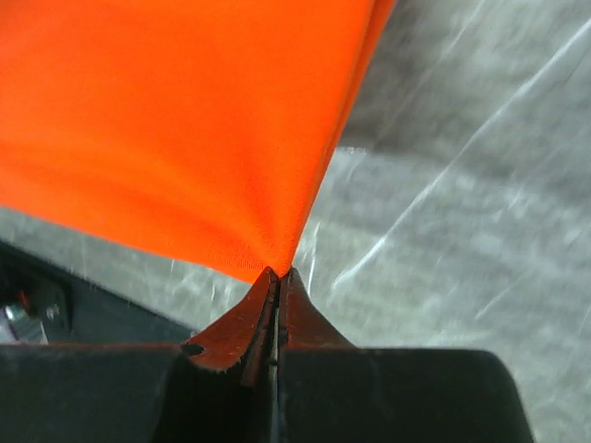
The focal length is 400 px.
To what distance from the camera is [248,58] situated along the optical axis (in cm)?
17.8

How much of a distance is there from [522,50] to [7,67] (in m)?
0.25

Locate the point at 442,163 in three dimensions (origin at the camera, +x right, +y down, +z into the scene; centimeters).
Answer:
(8.1, -3.2, 21.9)

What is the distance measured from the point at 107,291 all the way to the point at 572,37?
0.41 m

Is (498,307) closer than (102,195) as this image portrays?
No

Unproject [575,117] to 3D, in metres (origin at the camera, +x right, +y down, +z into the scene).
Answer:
(0.133, -0.049, 0.188)

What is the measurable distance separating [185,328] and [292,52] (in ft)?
0.91

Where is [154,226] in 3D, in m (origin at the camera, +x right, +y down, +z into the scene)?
(-0.062, 0.002, 0.174)

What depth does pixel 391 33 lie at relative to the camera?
203mm

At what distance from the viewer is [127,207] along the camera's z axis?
0.587ft

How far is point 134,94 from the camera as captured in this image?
0.18m

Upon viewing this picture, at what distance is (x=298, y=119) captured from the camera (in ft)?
0.57

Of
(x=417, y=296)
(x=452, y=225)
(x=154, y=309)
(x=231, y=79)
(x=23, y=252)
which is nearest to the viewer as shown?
(x=231, y=79)

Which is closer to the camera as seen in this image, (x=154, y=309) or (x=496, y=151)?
(x=496, y=151)

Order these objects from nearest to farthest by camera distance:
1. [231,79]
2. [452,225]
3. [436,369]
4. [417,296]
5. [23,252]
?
1. [436,369]
2. [231,79]
3. [452,225]
4. [417,296]
5. [23,252]

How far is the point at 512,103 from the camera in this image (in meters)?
0.20

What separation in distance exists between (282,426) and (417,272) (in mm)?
237

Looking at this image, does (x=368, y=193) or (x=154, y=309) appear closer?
(x=368, y=193)

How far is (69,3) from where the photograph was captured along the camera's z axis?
19.4 centimetres

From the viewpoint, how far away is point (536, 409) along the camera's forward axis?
10.27 inches

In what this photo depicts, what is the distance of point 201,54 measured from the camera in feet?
0.59

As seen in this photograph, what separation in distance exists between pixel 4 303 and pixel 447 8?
0.49 metres
